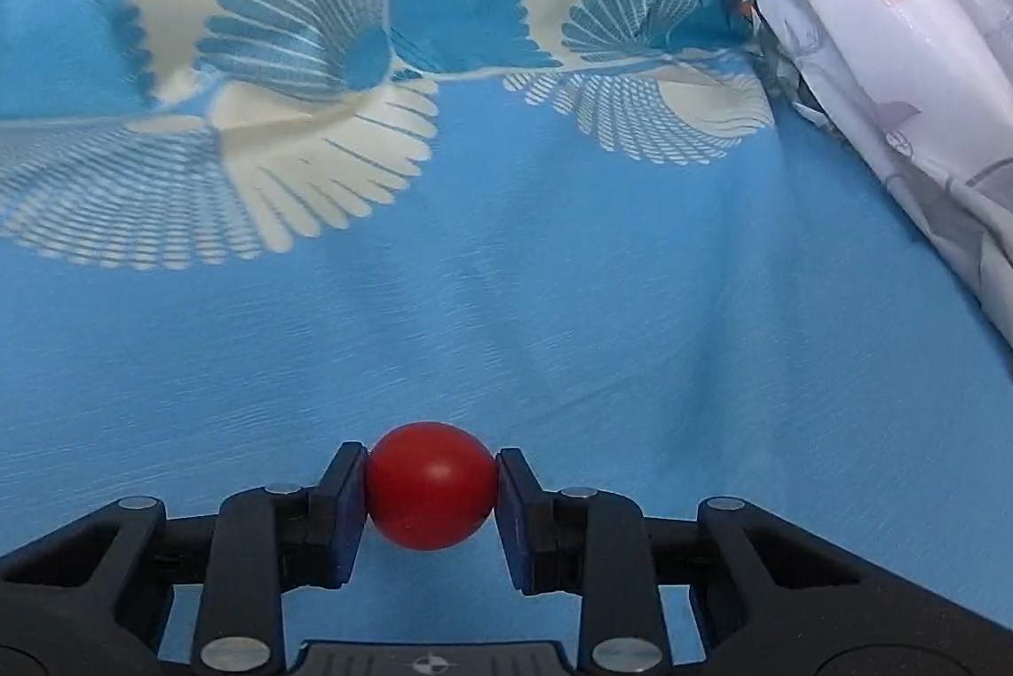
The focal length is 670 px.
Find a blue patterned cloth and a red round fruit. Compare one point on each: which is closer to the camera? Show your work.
Blue patterned cloth: at (73, 285), depth ≈ 23.5 cm
Red round fruit: at (432, 481), depth ≈ 12.1 cm
Depths: 12.1 < 23.5
Answer: red round fruit
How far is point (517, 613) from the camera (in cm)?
15.9
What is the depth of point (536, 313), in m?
0.251
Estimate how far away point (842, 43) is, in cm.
35.5
